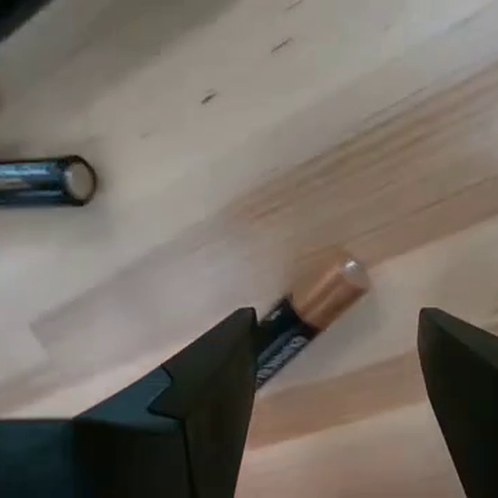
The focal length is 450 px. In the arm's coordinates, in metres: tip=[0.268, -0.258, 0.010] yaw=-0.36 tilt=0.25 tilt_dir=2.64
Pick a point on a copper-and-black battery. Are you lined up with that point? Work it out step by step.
Copper-and-black battery: at (49, 181)
Spot straight below the gripper: (351, 307)
Gap right in the image ~ -0.076 m
Gap up in the image ~ 0.032 m
Image right, in the arm's axes = (cos(yaw), sin(yaw)) = (cos(-0.36), sin(-0.36)) = (0.936, -0.352)
Image up, in the arm's axes = (-sin(yaw), cos(yaw)) = (0.352, 0.936)
Move = gap right * image right + gap up * image up = -0.076 * (0.936, -0.352) + 0.032 * (0.352, 0.936) = (-0.060, 0.057) m
Goal = tip + move = (0.268, -0.258) + (-0.060, 0.057) = (0.208, -0.201) m
Distance to move = sqrt((-0.060)**2 + 0.057**2) = 0.083 m
Lined up (within 0.02 m)? 0.083 >= 0.02, so no
